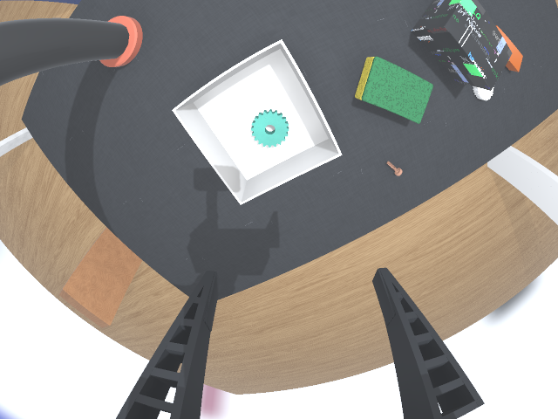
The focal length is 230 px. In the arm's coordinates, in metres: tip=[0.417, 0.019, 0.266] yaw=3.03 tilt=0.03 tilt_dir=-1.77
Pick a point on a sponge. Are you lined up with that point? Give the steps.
Sponge: at (393, 89)
Spot straight below the gripper: (285, 135)
Error right in the image ~ 0.157 m
Error up in the image ~ 0.086 m
Image right, in the arm's axes = (cos(yaw), sin(yaw)) = (cos(3.03), sin(3.03)) = (-0.994, 0.111)
Image up, in the arm's axes = (-sin(yaw), cos(yaw)) = (-0.111, -0.994)
Move = error right * image right + error up * image up = 0.157 * (-0.994, 0.111) + 0.086 * (-0.111, -0.994) = (-0.166, -0.068) m
Goal = tip + move = (0.417, 0.019) + (-0.166, -0.068) = (0.251, -0.049) m
Length of the move = sqrt((-0.166)**2 + (-0.068)**2) = 0.179 m
Lined up (within 0.02 m)? 0.179 >= 0.02, so no
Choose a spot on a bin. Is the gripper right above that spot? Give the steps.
Bin: at (234, 116)
Spot straight below the gripper: (285, 135)
Error right in the image ~ -0.077 m
Error up in the image ~ 0.029 m
Image right, in the arm's axes = (cos(yaw), sin(yaw)) = (cos(3.03), sin(3.03)) = (-0.994, 0.111)
Image up, in the arm's axes = (-sin(yaw), cos(yaw)) = (-0.111, -0.994)
Move = error right * image right + error up * image up = -0.077 * (-0.994, 0.111) + 0.029 * (-0.111, -0.994) = (0.073, -0.037) m
Goal = tip + move = (0.417, 0.019) + (0.073, -0.037) = (0.490, -0.018) m
Length of the move = sqrt(0.073**2 + (-0.037)**2) = 0.082 m
Lined up (within 0.02 m)? 0.082 >= 0.02, so no
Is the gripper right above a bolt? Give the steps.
Bolt: at (395, 168)
Spot straight below the gripper: (285, 135)
Error right in the image ~ 0.200 m
Error up in the image ~ -0.053 m
Image right, in the arm's axes = (cos(yaw), sin(yaw)) = (cos(3.03), sin(3.03)) = (-0.994, 0.111)
Image up, in the arm's axes = (-sin(yaw), cos(yaw)) = (-0.111, -0.994)
Move = error right * image right + error up * image up = 0.200 * (-0.994, 0.111) + (-0.053) * (-0.111, -0.994) = (-0.193, 0.075) m
Goal = tip + move = (0.417, 0.019) + (-0.193, 0.075) = (0.224, 0.094) m
Length of the move = sqrt((-0.193)**2 + 0.075**2) = 0.207 m
Lined up (within 0.02 m)? 0.207 >= 0.02, so no
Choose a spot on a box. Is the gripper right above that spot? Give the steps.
Box: at (464, 41)
Spot straight below the gripper: (285, 135)
Error right in the image ~ 0.238 m
Error up in the image ~ 0.182 m
Image right, in the arm's axes = (cos(yaw), sin(yaw)) = (cos(3.03), sin(3.03)) = (-0.994, 0.111)
Image up, in the arm's axes = (-sin(yaw), cos(yaw)) = (-0.111, -0.994)
Move = error right * image right + error up * image up = 0.238 * (-0.994, 0.111) + 0.182 * (-0.111, -0.994) = (-0.257, -0.154) m
Goal = tip + move = (0.417, 0.019) + (-0.257, -0.154) = (0.160, -0.135) m
Length of the move = sqrt((-0.257)**2 + (-0.154)**2) = 0.300 m
Lined up (within 0.02 m)? 0.300 >= 0.02, so no
